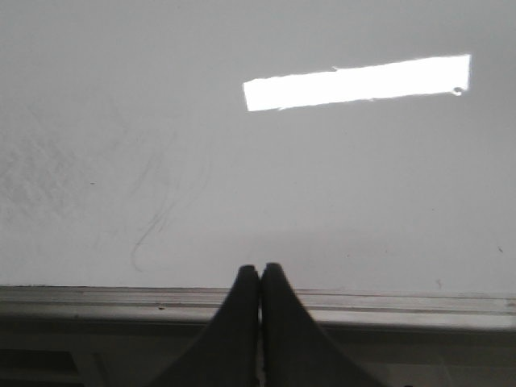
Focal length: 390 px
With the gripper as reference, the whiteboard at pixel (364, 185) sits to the right.
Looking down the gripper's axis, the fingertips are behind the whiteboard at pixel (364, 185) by 12.0 cm.
